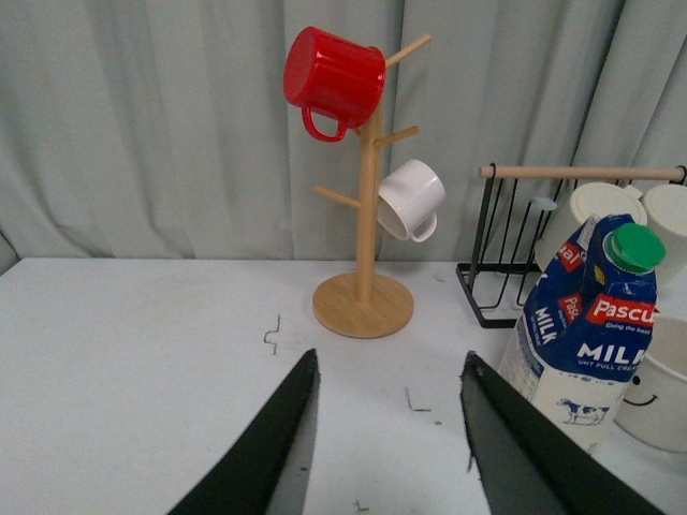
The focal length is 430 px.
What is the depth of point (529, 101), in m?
0.50
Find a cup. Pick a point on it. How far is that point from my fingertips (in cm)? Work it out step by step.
Where the fingertips would meet: at (381, 354), depth ≈ 10.2 cm
Cup: at (411, 192), depth ≈ 46.6 cm
Forward = object depth - fingertip depth = 46.6 - 10.2 = 36.4 cm
Right of the fingertips ≈ 6.5 cm
Down from the fingertips ≈ -9.9 cm
Total distance = √(forward² + right² + down²) = √(36.4² + 6.5² + (-9.9)²) = 38.3 cm
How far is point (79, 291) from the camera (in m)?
0.56
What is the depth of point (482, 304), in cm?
54.8
